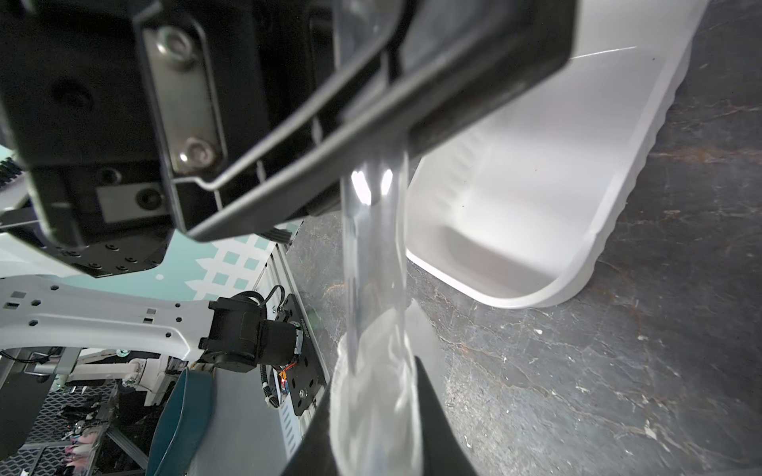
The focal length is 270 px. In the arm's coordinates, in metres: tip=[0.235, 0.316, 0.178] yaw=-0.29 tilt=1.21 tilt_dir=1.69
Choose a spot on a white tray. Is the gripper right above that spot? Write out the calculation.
White tray: at (577, 264)
Going straight down, the gripper lands at: (545, 401)
Offset right in the picture: about 0.058 m
Offset up in the picture: about 0.059 m
Picture right, in the arm's axes = (cos(yaw), sin(yaw)) = (cos(-0.29), sin(-0.29)) = (0.958, -0.286)
Picture up, in the arm's axes = (-sin(yaw), cos(yaw)) = (0.286, 0.958)
Move = offset right * picture right + offset up * picture up = 0.058 * (0.958, -0.286) + 0.059 * (0.286, 0.958) = (0.072, 0.040) m
Target = tip + move = (0.235, 0.316) + (0.072, 0.040) = (0.307, 0.356) m
Distance to move = sqrt(0.072^2 + 0.040^2) = 0.082 m
Lined up (within 0.02 m)? 0.082 >= 0.02, so no
